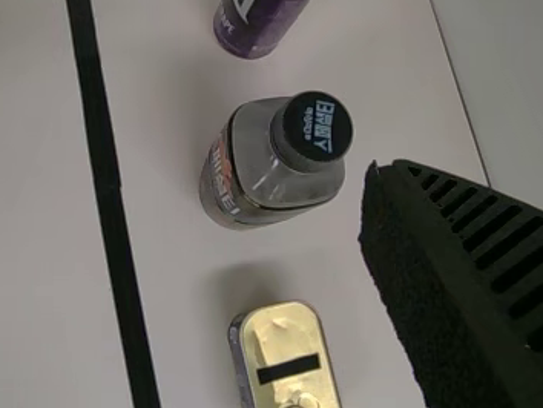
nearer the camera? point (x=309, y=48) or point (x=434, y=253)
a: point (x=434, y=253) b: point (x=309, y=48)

a

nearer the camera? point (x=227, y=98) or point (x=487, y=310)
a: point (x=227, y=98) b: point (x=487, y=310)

b

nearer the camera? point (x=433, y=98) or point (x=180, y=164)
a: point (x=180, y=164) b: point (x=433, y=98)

a

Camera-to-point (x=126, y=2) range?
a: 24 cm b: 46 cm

b

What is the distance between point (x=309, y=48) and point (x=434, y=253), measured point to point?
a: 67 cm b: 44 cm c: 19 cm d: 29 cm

b

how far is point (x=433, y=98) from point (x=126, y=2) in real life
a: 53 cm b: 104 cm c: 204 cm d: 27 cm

d

